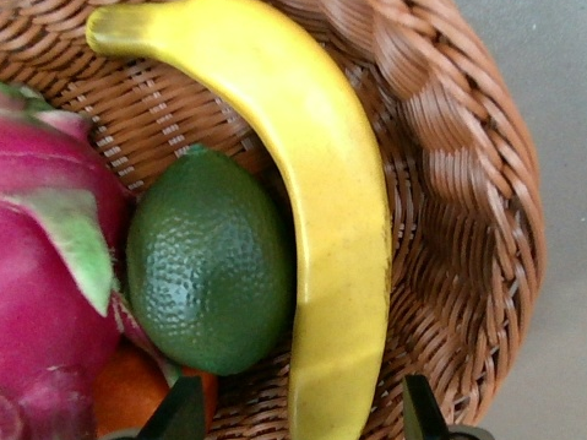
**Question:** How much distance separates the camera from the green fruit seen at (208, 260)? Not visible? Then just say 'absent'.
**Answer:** Approx. 0.162 meters.

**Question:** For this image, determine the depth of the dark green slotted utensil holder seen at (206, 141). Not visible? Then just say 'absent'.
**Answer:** absent

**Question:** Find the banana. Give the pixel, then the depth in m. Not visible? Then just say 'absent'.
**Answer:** (313, 208), 0.161 meters

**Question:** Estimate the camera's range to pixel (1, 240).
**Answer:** Approx. 0.154 meters.

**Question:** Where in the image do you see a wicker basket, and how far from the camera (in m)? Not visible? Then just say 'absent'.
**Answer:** (454, 134), 0.147 meters

